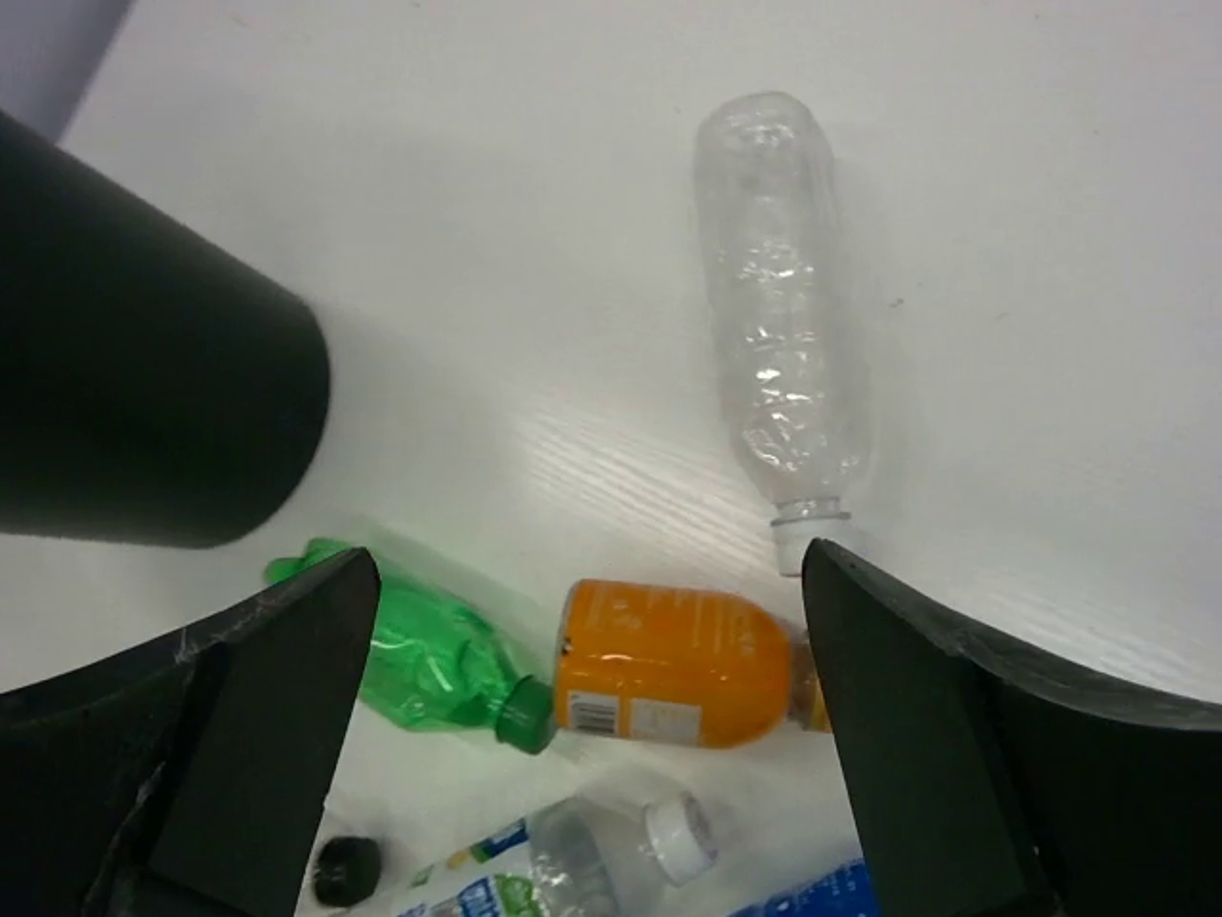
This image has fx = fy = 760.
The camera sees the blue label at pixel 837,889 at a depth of 27.7 centimeters.
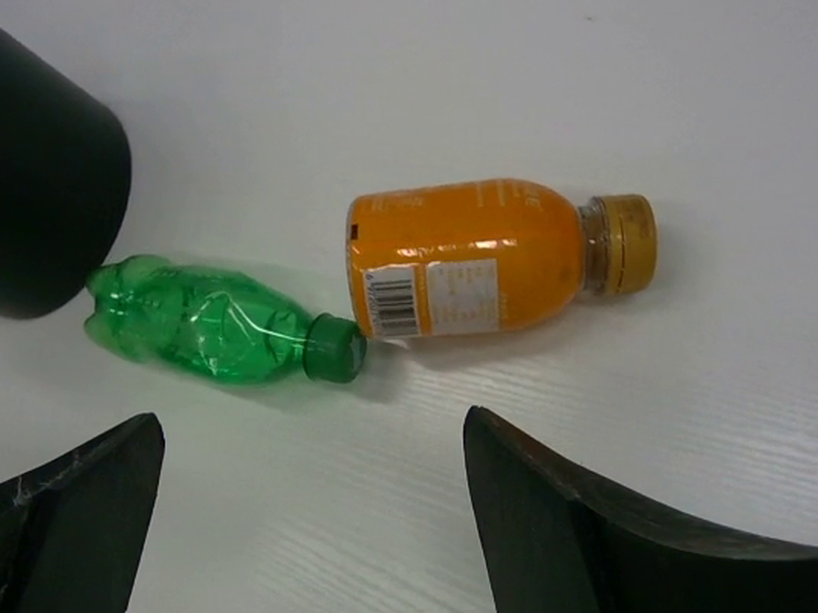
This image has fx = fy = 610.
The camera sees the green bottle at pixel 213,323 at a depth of 29.5 centimeters.
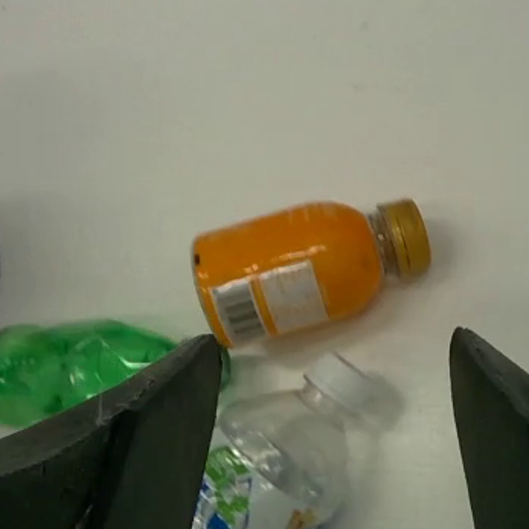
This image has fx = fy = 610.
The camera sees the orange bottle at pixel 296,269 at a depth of 29.3 centimeters.
